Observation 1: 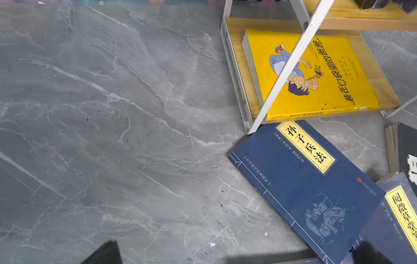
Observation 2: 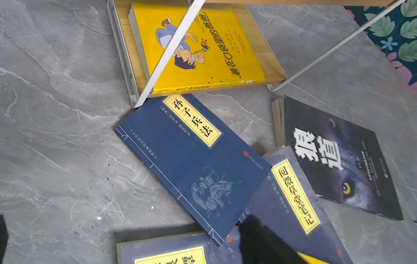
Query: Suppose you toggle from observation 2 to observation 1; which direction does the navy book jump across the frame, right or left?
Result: right
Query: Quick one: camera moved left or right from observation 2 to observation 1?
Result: left
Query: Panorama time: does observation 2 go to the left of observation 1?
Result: no
